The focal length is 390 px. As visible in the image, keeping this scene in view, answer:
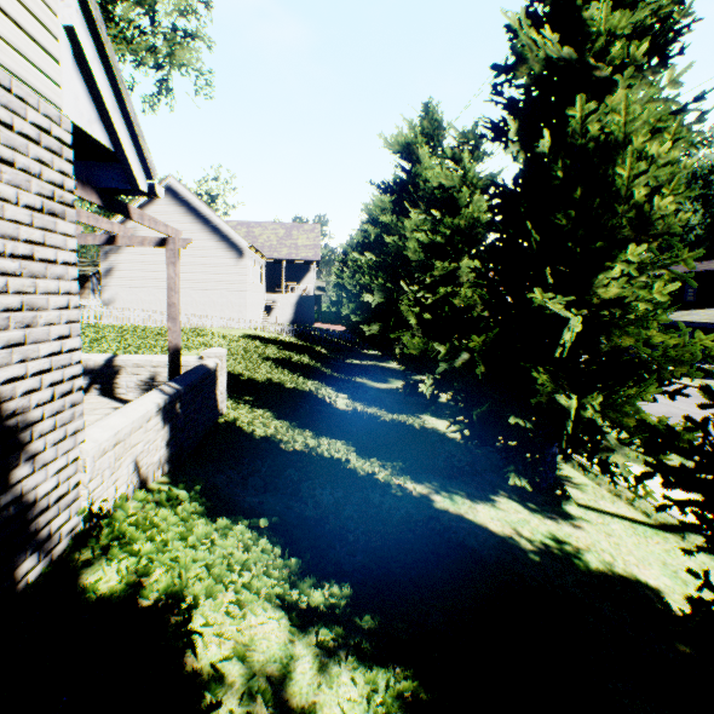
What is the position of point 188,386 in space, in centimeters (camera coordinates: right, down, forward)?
(-261, 45, 591)

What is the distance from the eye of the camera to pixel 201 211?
26960 mm

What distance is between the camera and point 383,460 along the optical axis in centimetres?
779

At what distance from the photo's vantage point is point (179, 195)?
87.4 ft

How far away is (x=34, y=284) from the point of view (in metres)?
2.67

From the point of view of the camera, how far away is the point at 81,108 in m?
3.11

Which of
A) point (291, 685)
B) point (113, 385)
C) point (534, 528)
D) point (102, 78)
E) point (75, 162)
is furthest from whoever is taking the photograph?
point (113, 385)

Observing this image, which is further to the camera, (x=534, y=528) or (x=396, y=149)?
(x=396, y=149)

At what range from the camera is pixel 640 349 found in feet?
18.4

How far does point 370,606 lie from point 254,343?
18.9 m

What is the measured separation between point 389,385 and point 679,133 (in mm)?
12700

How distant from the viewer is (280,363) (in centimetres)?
1737

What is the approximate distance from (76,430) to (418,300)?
36.5 ft

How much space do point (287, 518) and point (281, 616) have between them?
1.92 meters

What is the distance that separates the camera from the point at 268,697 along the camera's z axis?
236cm

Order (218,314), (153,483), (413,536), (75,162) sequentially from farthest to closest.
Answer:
(218,314)
(413,536)
(153,483)
(75,162)

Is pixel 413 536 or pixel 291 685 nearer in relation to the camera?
pixel 291 685

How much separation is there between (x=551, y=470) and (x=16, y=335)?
27.3 ft

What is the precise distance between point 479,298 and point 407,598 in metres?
4.73

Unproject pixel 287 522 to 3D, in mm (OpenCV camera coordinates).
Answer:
(-847, 1983, 4715)

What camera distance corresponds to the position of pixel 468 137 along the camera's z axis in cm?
1159

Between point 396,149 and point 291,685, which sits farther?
point 396,149

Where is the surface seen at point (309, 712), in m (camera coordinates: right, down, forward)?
(-0.30, 2.16, 2.43)
